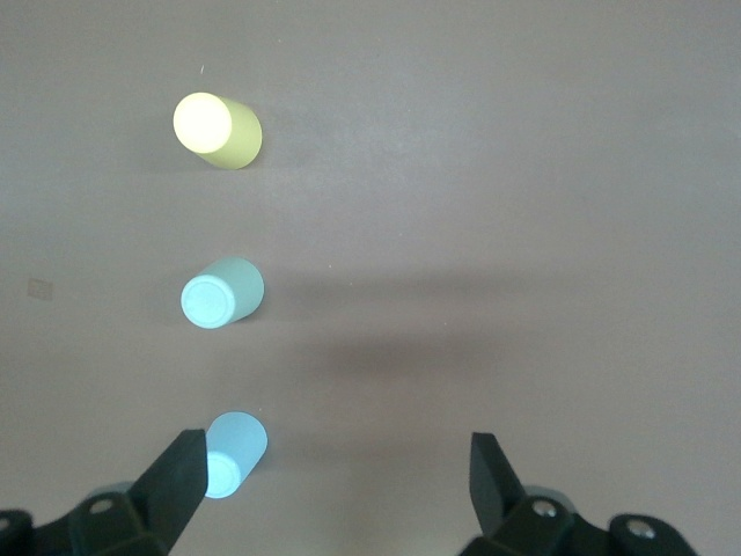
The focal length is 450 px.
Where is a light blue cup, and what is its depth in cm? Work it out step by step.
Location: (227, 290)
Edge pixels: (208, 266), (235, 320)
Size in pixels = sqrt((235 - 208)**2 + (320 - 266)**2) = 60 px
Physical size ~ 6.4 cm
Depth = focal length * physical size / size in pixels = 450 * 6.4 / 60 = 48.0 cm
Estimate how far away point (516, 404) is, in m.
0.563
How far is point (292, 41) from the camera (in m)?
0.492
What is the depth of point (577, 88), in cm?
49.8
